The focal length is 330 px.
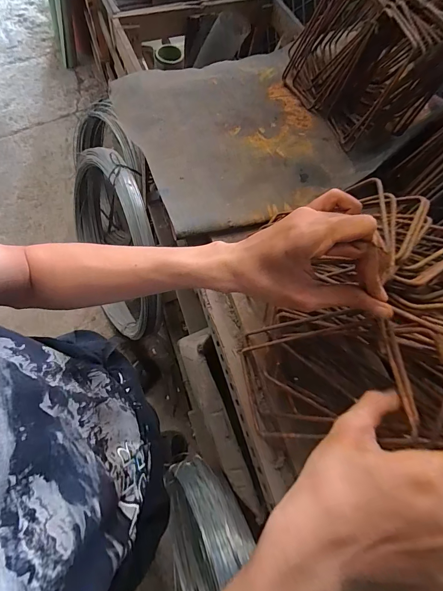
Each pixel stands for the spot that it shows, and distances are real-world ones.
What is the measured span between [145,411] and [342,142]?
551 mm

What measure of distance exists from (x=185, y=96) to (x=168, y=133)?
0.288 feet

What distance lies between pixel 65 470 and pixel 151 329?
2.918ft

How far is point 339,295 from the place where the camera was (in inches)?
10.54

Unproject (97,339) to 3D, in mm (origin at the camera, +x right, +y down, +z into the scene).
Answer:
(-200, 59, 526)

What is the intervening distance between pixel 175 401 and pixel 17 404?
1183 millimetres

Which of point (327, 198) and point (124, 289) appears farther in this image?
point (124, 289)

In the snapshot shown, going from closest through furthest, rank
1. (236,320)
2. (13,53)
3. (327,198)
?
(327,198) → (236,320) → (13,53)

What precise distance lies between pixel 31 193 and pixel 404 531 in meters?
1.817

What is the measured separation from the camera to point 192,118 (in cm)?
53.0

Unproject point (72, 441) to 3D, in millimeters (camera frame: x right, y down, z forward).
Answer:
(-127, 115, 293)

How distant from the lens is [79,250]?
32.9 centimetres

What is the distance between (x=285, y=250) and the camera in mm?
247

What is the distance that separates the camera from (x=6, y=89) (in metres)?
1.715

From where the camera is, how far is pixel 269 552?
24.8 cm

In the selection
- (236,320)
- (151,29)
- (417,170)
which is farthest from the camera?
(151,29)

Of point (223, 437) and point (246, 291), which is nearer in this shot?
point (246, 291)

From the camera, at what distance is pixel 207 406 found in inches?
22.66

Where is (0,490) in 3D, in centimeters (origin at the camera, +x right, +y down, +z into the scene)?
(-13.2, 11.0, 20.8)

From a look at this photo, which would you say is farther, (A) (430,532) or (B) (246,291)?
(B) (246,291)

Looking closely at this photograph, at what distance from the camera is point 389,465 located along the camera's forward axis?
24.2 cm

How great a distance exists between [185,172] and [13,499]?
435 millimetres

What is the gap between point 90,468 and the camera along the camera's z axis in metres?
0.309
